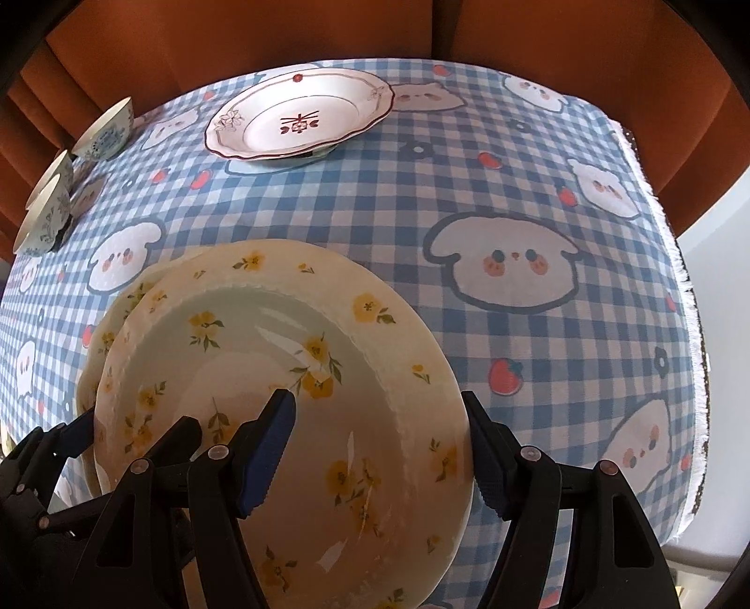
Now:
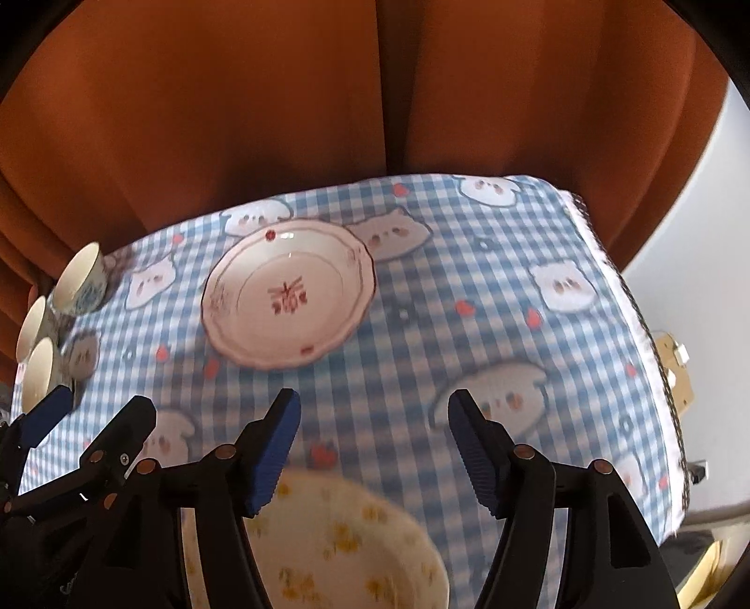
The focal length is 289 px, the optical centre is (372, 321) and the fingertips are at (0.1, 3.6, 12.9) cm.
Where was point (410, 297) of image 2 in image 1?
[430, 140]
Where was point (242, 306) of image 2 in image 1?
[251, 128]
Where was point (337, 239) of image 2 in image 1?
[363, 81]
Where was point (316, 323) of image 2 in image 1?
[321, 136]
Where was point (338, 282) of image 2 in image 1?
[353, 111]
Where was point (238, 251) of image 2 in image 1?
[261, 87]
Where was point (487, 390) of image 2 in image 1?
[502, 239]
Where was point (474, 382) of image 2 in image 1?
[489, 224]
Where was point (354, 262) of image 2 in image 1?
[375, 96]
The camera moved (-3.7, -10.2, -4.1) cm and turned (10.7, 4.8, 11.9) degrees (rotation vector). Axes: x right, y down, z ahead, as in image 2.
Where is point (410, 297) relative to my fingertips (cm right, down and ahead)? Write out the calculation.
Match in image 1: (430, 140)
Lens distortion: too large to triangulate
Estimated depth ≈ 29.1 cm
Right of the camera = (x − centre x) × depth ÷ focal length = (410 − 372) × 29.1 ÷ 289 = 3.8 cm
Down from the camera = (y − centre y) × depth ÷ focal length = (297 − 321) × 29.1 ÷ 289 = -2.4 cm
Offset = (right, down, depth) − fingertips = (3.8, -2.4, 29.1) − (0.1, 3.6, 12.9) = (3.7, -6.0, 16.2) cm
Between the fingers? no
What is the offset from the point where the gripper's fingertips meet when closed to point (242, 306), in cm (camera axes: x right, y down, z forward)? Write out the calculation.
Match in image 1: (251, 128)
Lens distortion: too large to triangulate
Estimated depth ≈ 28.0 cm
Right of the camera ≈ -13.6 cm
Down from the camera ≈ -1.5 cm
Offset = (right, down, depth) − fingertips = (-13.6, -1.5, 28.0) − (0.1, 3.6, 12.9) = (-13.7, -5.1, 15.1) cm
Between the fingers? no
